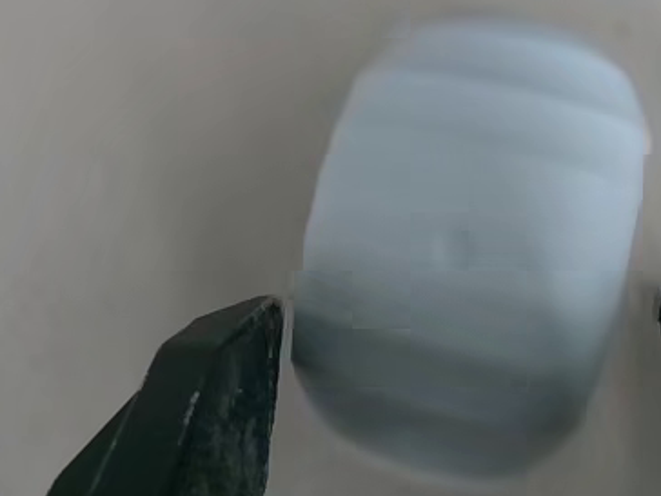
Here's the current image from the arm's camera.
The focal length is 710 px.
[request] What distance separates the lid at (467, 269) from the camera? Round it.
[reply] Approx. 9 centimeters
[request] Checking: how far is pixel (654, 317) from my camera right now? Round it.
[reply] Approx. 10 centimeters
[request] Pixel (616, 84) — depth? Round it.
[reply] Approx. 9 centimeters
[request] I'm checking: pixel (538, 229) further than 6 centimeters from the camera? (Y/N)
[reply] Y
